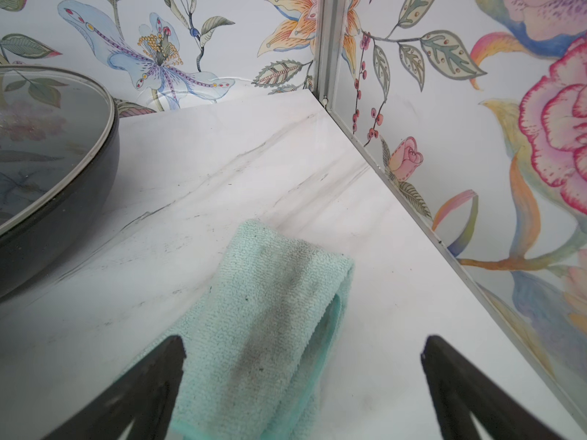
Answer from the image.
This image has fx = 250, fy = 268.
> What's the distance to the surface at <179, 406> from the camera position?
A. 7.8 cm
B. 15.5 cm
B.
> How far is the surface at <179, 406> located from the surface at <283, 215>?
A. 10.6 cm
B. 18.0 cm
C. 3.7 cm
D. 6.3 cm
B.
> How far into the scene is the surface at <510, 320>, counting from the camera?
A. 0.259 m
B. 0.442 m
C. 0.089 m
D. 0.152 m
A.
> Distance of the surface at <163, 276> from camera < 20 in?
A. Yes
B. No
A.
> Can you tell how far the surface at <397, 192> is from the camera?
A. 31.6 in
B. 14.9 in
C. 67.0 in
B.
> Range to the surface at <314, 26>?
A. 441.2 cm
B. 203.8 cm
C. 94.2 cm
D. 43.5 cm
D.
